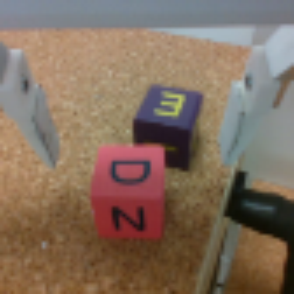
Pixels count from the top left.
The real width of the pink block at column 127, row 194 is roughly 3 centimeters.
